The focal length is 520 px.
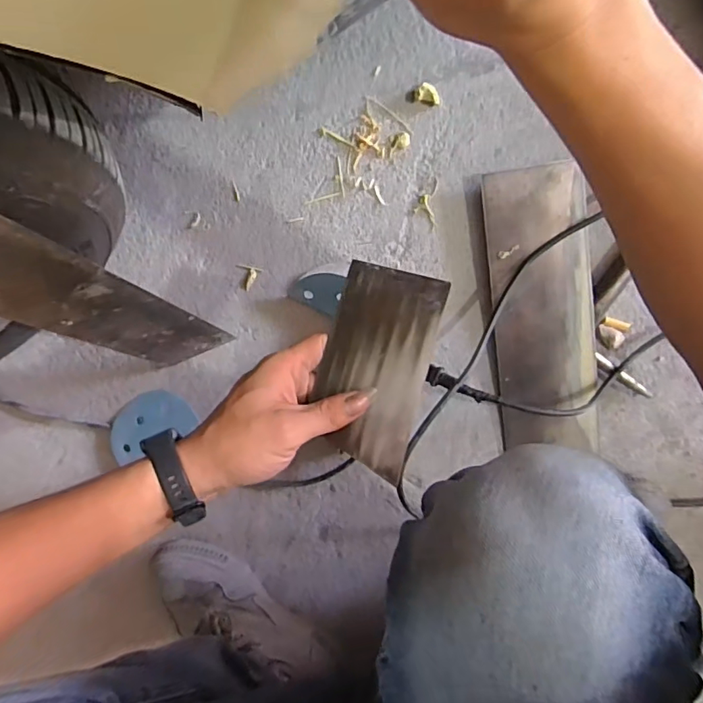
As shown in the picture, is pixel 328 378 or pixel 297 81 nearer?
pixel 328 378

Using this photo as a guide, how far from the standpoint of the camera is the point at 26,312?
1.236 ft

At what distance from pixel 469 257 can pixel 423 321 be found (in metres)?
0.223

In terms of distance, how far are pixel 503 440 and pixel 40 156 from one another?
1.633 feet

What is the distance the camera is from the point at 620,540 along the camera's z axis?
233 millimetres

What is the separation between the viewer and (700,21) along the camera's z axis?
496 mm

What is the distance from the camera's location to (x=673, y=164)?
235mm

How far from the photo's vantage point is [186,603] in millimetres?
575

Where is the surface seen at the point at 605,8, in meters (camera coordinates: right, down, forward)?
(0.103, -0.140, 0.213)

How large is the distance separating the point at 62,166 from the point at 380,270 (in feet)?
0.689

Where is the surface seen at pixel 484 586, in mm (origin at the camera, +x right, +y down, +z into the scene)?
(60, 106, 237)

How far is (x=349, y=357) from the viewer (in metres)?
0.369

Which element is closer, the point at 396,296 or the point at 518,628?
the point at 518,628

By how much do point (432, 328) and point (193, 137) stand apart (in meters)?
0.371

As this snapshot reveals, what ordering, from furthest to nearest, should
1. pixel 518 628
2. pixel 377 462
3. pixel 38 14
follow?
pixel 377 462 > pixel 518 628 > pixel 38 14

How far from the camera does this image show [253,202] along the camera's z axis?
0.571 metres

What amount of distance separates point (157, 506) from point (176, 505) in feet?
0.035

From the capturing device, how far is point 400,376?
36.2 centimetres

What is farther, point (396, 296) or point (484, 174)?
point (484, 174)

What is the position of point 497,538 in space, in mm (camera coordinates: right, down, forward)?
(67, 86, 240)

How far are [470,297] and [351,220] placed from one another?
0.154 metres

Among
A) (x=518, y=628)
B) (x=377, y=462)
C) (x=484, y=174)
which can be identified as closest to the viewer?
(x=518, y=628)

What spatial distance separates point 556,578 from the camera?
228mm
